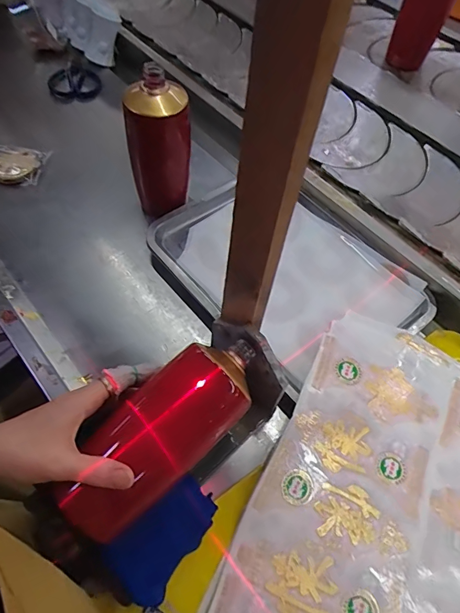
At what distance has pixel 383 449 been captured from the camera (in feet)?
1.505

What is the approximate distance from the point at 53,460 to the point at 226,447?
0.592 feet

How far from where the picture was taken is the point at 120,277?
558mm

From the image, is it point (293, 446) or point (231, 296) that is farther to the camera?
point (293, 446)

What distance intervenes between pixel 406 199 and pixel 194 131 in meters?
0.347

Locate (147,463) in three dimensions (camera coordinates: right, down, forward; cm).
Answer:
(-6.9, 13.0, 34.4)

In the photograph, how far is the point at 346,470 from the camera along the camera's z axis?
441 millimetres

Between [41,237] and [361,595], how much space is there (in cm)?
55.5

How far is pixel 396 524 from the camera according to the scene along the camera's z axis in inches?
16.42

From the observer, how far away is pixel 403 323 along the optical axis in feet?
1.779

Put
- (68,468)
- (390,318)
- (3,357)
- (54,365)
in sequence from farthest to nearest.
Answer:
(3,357) > (390,318) > (54,365) > (68,468)

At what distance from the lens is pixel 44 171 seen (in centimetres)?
65.0

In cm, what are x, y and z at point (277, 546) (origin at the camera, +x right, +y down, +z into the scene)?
(4.7, 23.4, 40.2)

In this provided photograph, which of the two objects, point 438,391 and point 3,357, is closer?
point 438,391

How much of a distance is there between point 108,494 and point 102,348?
20.7 cm

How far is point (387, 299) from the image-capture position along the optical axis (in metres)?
0.563

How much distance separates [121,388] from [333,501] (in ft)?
0.810

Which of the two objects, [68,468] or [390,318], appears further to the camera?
[390,318]

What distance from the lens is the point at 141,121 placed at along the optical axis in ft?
1.662

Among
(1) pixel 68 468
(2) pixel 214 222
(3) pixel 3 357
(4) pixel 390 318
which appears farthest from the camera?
(3) pixel 3 357

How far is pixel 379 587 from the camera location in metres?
0.389

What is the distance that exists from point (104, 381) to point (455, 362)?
1.366 ft

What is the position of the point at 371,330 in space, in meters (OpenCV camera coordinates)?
(0.180, 0.030, 0.528)
